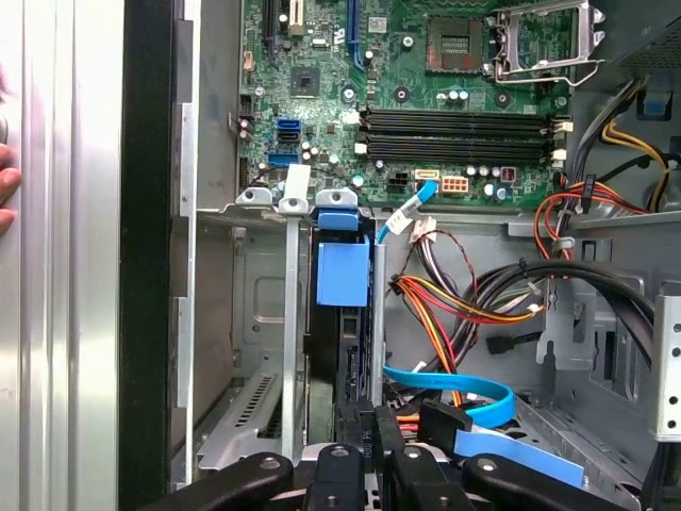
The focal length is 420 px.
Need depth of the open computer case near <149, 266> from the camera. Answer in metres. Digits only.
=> 0.160
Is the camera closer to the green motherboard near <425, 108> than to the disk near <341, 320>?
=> No
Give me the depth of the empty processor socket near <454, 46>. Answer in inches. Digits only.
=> 12.1
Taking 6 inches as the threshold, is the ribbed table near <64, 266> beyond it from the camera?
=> Yes
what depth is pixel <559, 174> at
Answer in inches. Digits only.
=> 12.1
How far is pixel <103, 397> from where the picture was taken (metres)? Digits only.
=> 0.339
